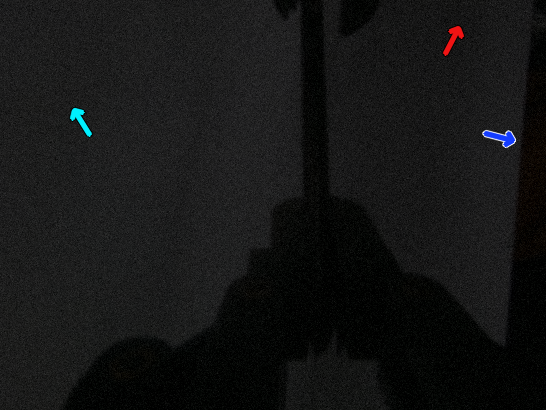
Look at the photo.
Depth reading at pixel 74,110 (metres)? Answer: roughly 0.176 m
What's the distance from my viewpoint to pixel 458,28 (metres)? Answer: roughly 0.217 m
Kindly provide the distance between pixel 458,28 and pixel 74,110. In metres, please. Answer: roughly 0.217 m
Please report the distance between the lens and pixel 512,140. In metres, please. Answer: roughly 0.200 m
